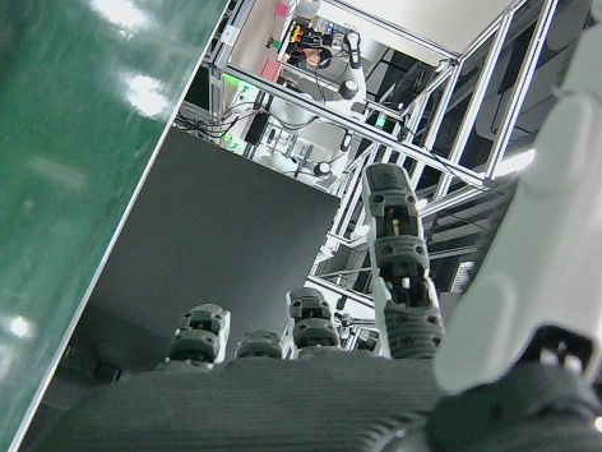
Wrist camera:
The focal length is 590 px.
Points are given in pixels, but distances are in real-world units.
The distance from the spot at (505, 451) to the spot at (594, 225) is 1.2 in.
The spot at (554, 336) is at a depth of 3.0 in.
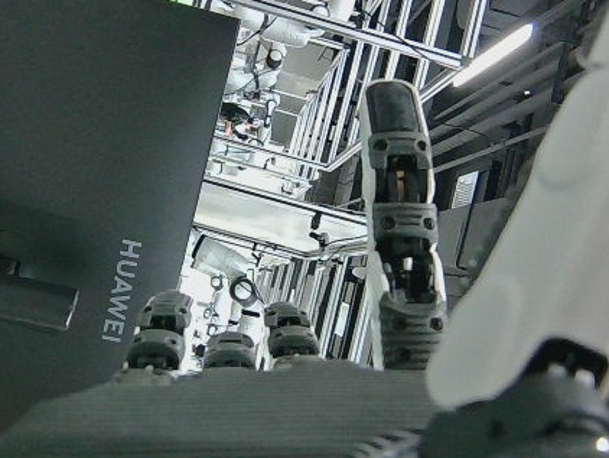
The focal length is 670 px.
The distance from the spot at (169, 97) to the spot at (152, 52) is 1.6 in.
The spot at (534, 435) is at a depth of 2.9 in.
